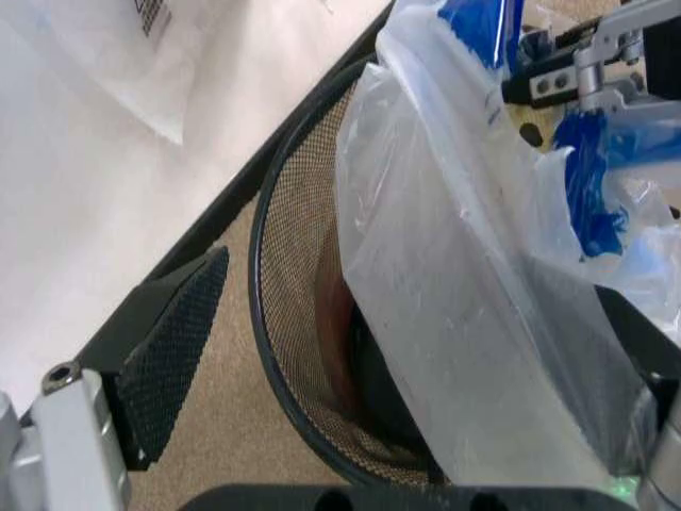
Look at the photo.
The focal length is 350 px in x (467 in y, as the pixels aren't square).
**Question:** Measure pixel <110, 170> to pixel <160, 94>, straight line. Answer in m.
**Answer:** 0.130

**Question:** Find the depth of pixel <160, 94>. Answer in m.
**Answer:** 0.327

**Question:** Is pixel <202, 209> more than 0.3 meters from where the picture was taken?
**Answer:** yep

**Question:** distance from camera to pixel <219, 395> in m?
**Answer:** 0.500

